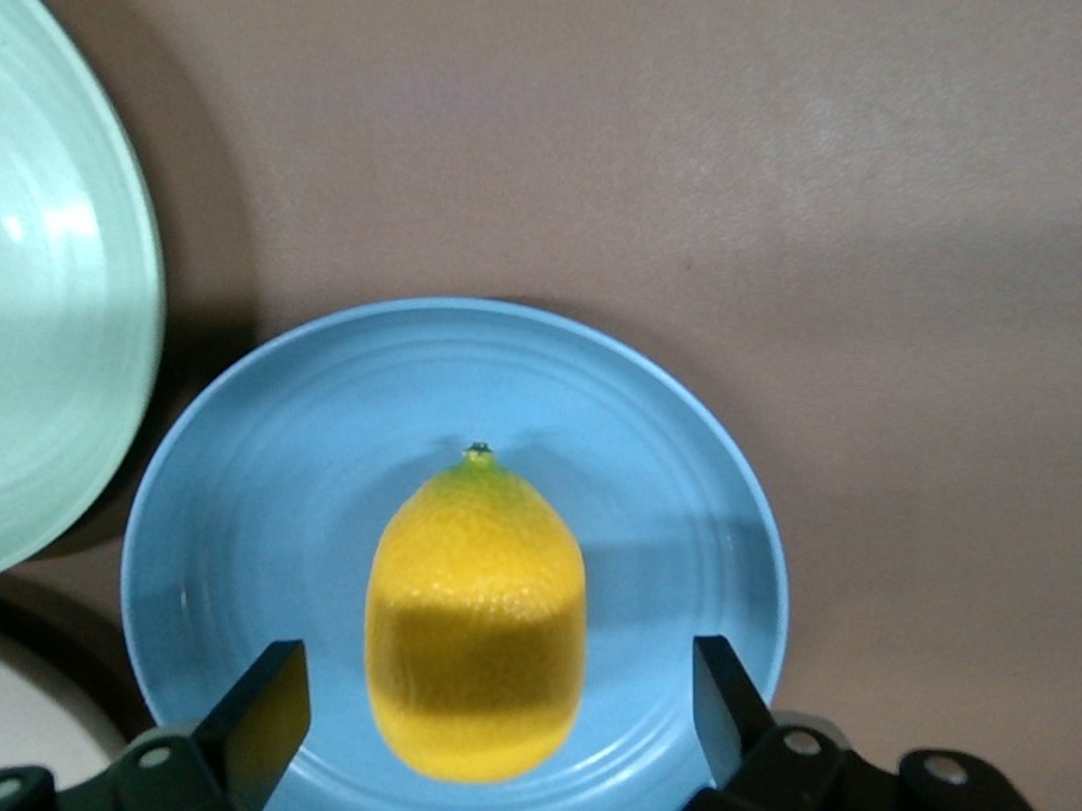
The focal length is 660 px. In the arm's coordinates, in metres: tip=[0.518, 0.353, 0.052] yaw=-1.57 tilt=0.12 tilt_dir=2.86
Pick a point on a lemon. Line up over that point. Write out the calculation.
Lemon: pixel (475, 607)
Spot straight below the gripper: (501, 646)
Offset right in the image ~ -0.005 m
Offset up in the image ~ 0.016 m
Image right, in the arm's axes = (cos(yaw), sin(yaw)) = (cos(-1.57), sin(-1.57)) = (0.001, -1.000)
Image up, in the arm's axes = (-sin(yaw), cos(yaw)) = (1.000, 0.001)
Move = offset right * image right + offset up * image up = -0.005 * (0.001, -1.000) + 0.016 * (1.000, 0.001) = (0.016, 0.005) m
Goal = tip + move = (0.518, 0.353) + (0.016, 0.005) = (0.534, 0.358) m
Length of the move = sqrt(0.016**2 + 0.005**2) = 0.017 m
Lined up already (within 0.02 m)? 0.017 < 0.02, so yes
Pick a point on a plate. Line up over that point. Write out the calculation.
Plate: pixel (273, 489)
Spot straight below the gripper: (501, 646)
Offset right in the image ~ -0.072 m
Offset up in the image ~ 0.028 m
Image right, in the arm's axes = (cos(yaw), sin(yaw)) = (cos(-1.57), sin(-1.57)) = (0.001, -1.000)
Image up, in the arm's axes = (-sin(yaw), cos(yaw)) = (1.000, 0.001)
Move = offset right * image right + offset up * image up = -0.072 * (0.001, -1.000) + 0.028 * (1.000, 0.001) = (0.028, 0.072) m
Goal = tip + move = (0.518, 0.353) + (0.028, 0.072) = (0.546, 0.425) m
Length of the move = sqrt(0.028**2 + 0.072**2) = 0.077 m
Lined up already (within 0.02 m)? 0.077 >= 0.02, so no
